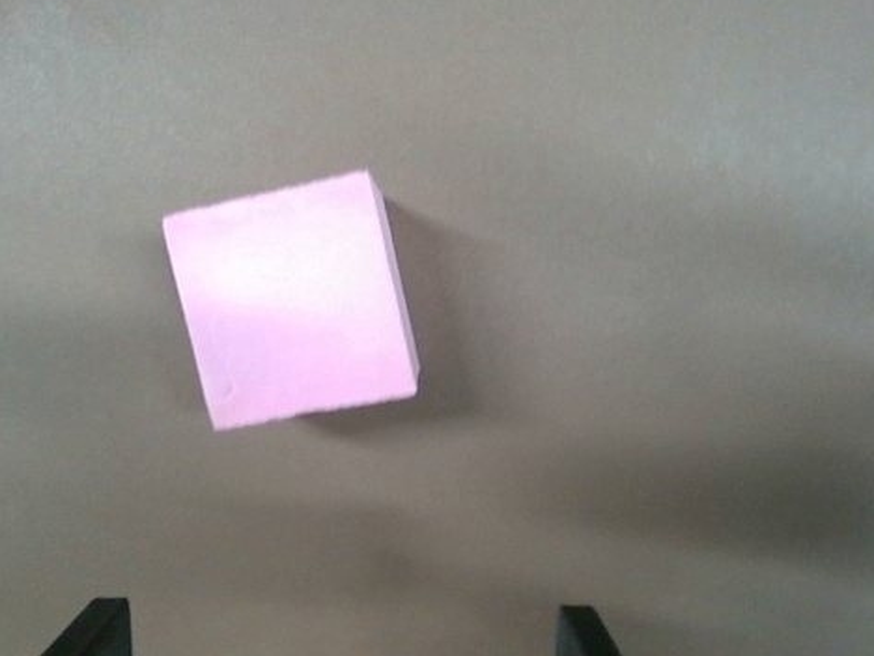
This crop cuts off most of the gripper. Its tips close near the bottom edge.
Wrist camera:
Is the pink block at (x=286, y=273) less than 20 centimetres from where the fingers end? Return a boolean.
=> True
